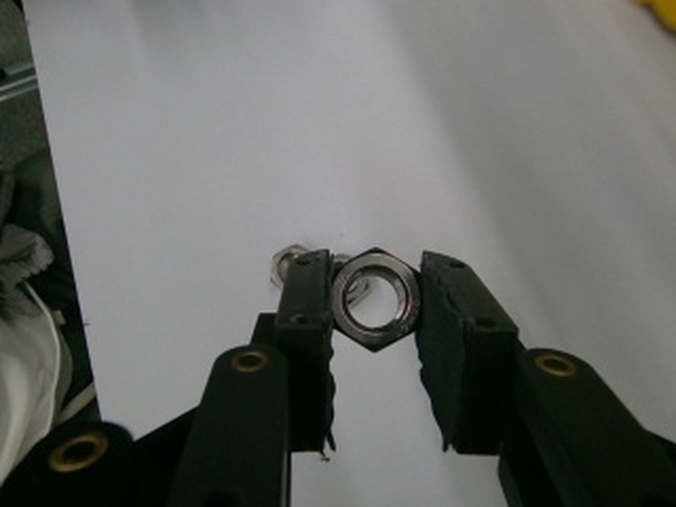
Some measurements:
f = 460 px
Query: Which one's further back, the steel hex nut at pixel 379,303 or the spot at pixel 127,136? Answer in a sentence.
Result: Comparing how far the steel hex nut at pixel 379,303 and the spot at pixel 127,136 are from the camera, the farther is the spot at pixel 127,136.
Query: If I drew a straight line from the steel hex nut at pixel 379,303 to the spot at pixel 127,136, how long would it be (millimetres)? Answer in a sentence.
Result: The vector from the steel hex nut at pixel 379,303 to the spot at pixel 127,136 has a length of 167 millimeters.
Query: the depth at the spot at pixel 153,404 (millimetres)? Answer in a sentence.
Result: The depth of the spot at pixel 153,404 is 204 millimeters.
Query: Give the depth of the spot at pixel 233,218 relative to the camera. Use millimetres. Answer in a sentence.
Result: Looking through the camera, the spot at pixel 233,218 is about 229 millimeters away.
Query: Work out how far the spot at pixel 205,284 is from the camera's viewpoint. Use millimetres. Answer in a sentence.
Result: Along the camera's viewing axis, the spot at pixel 205,284 is 219 millimeters out.
Query: camera to the spot at pixel 199,214 distance pls
Use millimetres. Answer in a sentence.
Result: The spot at pixel 199,214 sits 232 millimeters from the camera.
Query: Please determine whether the spot at pixel 148,294 is closer to the camera than the spot at pixel 62,132. True or false?
Result: true
Query: Determine the distance from the spot at pixel 62,132 to the spot at pixel 233,218. Use millimetres. Answer in a sentence.
Result: In the real scene, the spot at pixel 62,132 and the spot at pixel 233,218 are separated by 121 millimeters, point to point.
